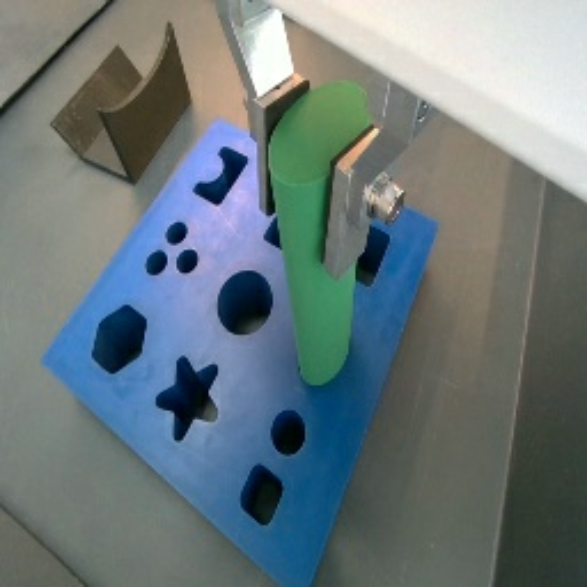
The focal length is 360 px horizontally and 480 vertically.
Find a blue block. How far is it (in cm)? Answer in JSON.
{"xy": [230, 420], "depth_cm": 24.0}
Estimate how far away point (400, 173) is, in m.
0.38
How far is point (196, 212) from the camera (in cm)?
31.4
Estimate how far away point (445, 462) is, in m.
0.27
